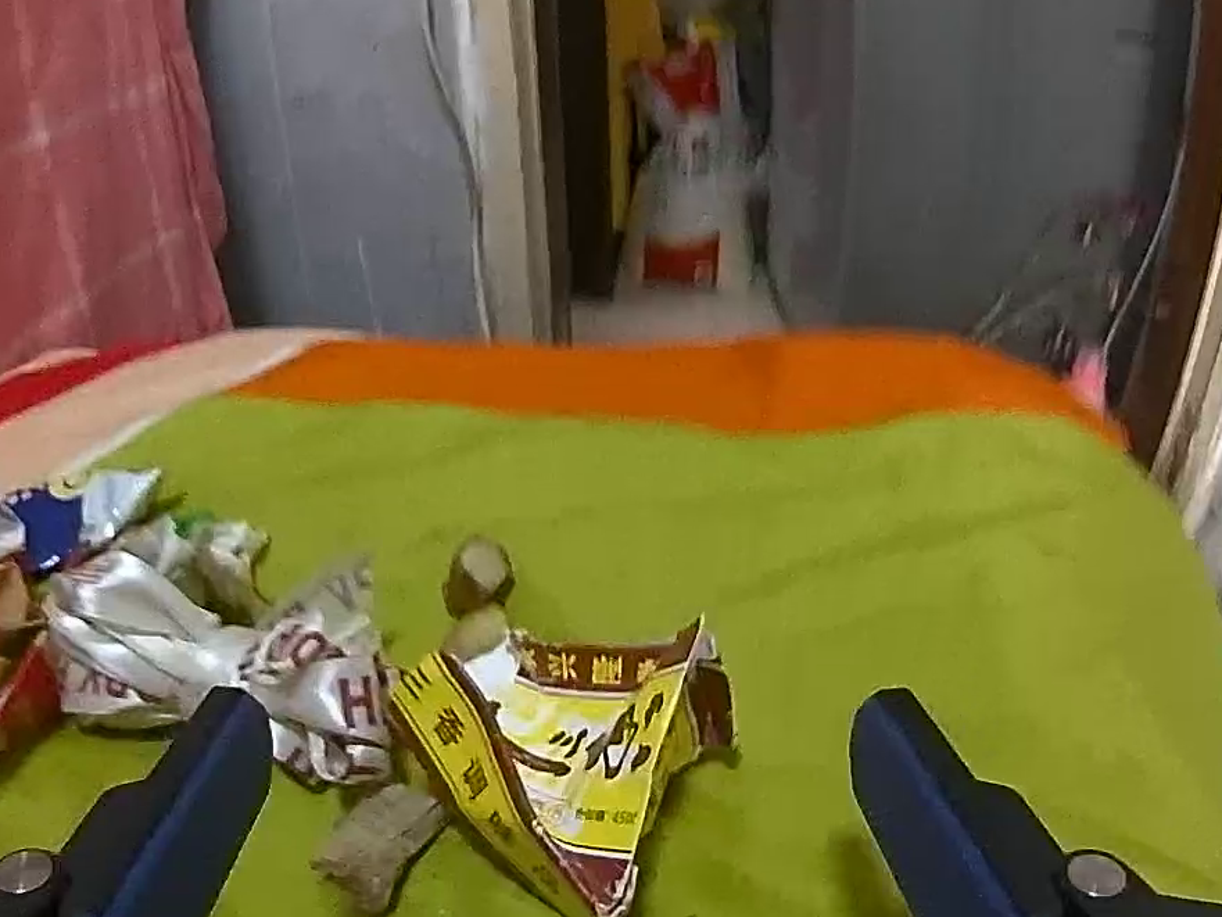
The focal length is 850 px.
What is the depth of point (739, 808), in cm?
15.1
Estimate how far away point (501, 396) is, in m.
0.299
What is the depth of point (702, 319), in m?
1.488
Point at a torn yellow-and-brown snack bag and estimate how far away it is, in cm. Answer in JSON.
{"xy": [576, 763], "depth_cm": 14.8}
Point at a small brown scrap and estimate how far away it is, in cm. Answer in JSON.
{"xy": [382, 840], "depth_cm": 15.5}
